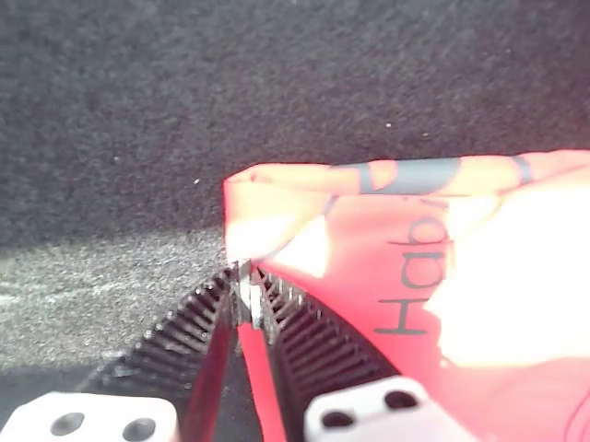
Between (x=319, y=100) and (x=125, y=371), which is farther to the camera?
(x=319, y=100)

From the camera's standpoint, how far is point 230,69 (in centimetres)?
11.9

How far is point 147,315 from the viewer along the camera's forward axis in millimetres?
154

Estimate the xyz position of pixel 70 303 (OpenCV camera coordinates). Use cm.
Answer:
(-7.7, 3.2, 15.1)

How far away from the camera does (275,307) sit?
4.25 inches

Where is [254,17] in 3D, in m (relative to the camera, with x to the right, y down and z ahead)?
(-0.008, -0.053, 0.113)

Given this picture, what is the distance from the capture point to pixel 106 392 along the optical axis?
78mm

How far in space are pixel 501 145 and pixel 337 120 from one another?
0.050 m

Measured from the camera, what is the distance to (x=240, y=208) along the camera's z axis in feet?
0.412

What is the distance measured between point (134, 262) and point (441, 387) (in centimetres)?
11.2

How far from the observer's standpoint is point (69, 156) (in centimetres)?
12.9

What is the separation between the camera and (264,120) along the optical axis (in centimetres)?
12.5

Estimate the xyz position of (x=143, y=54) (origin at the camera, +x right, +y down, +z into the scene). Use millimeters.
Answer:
(-39, -45, 117)

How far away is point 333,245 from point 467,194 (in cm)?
4.3

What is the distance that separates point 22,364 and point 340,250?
0.432 feet

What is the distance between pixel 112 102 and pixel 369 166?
0.255 feet

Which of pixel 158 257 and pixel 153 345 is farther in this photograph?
pixel 158 257

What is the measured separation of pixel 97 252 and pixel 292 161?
0.073 m

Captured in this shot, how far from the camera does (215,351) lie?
0.325ft

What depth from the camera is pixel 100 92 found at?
0.121 meters

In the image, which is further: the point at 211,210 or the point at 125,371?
the point at 211,210
